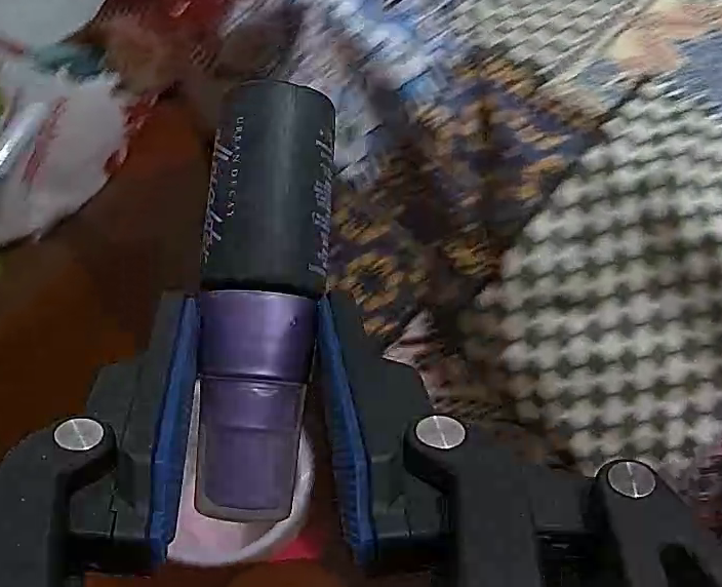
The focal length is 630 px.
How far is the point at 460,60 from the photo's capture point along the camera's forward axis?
0.420 meters

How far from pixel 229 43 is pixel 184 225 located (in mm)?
501

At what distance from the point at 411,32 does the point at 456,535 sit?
1.347 feet

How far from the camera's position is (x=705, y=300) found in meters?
0.356

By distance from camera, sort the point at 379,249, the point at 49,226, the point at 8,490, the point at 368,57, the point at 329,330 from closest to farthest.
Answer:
the point at 8,490, the point at 329,330, the point at 368,57, the point at 379,249, the point at 49,226

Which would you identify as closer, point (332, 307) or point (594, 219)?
point (332, 307)

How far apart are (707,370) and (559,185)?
156 mm

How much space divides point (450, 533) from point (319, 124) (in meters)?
0.085

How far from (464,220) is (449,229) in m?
0.014

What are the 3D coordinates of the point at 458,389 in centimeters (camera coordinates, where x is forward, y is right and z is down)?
(46.2, 7.3, 7.2)

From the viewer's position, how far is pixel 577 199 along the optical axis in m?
0.384

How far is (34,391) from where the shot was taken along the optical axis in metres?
0.811

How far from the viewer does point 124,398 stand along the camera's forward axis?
0.087 m

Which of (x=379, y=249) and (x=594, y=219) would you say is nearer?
(x=594, y=219)

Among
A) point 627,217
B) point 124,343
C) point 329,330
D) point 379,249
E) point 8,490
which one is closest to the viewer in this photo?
point 8,490

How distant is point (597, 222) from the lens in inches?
14.97

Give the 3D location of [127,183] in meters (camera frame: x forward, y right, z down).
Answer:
(0.989, -0.386, -0.177)

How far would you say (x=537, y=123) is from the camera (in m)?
0.401

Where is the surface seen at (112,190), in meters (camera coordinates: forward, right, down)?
(0.981, -0.411, -0.164)

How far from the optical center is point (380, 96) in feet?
1.376

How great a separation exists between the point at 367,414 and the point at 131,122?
1.023 m

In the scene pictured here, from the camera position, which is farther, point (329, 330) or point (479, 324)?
point (479, 324)

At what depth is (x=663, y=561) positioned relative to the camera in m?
0.066
